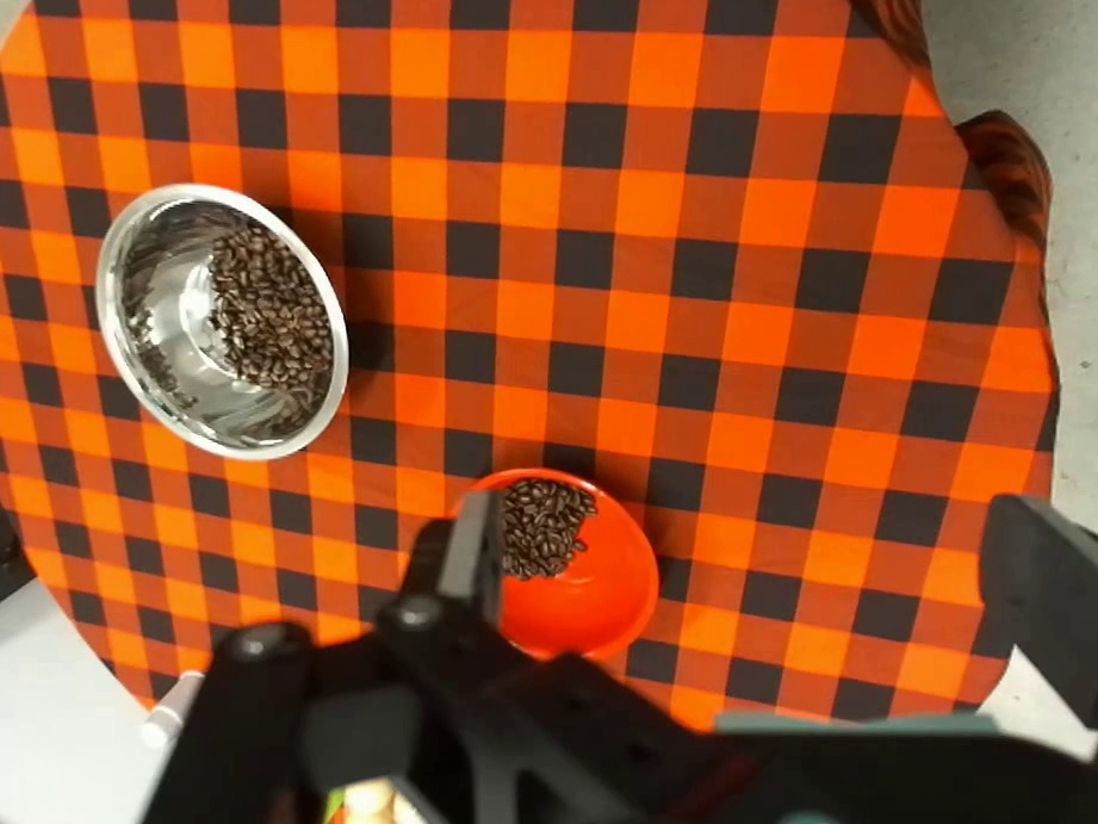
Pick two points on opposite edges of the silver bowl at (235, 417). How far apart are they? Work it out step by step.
True size: about 19.6 cm
Edges: (123, 211), (320, 432)
Size in the image = sqrt((320 - 123)^2 + (432 - 211)^2) = 296 px
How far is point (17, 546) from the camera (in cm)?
168.1
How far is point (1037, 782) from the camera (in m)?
0.089
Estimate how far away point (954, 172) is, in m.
0.514
